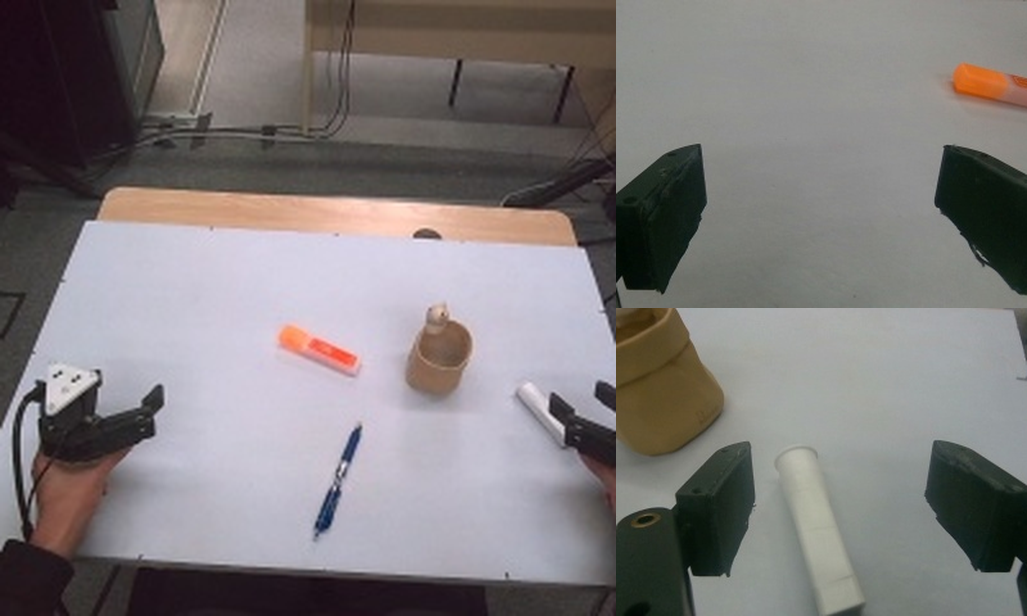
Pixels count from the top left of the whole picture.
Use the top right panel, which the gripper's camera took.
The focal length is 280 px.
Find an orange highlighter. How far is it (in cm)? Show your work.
Pixel: (1007, 87)
Edges: (1006, 102), (1012, 74)
Size in pixels = sqrt((1012 - 1006)^2 + (102 - 74)^2) = 29 px
Physical size ≈ 2.5 cm
Distance = focal length * physical size / size in pixels = 280 * 2.5 / 29 = 24.1 cm
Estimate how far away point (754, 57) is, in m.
0.248
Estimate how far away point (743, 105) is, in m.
0.204
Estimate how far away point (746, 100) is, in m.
0.208
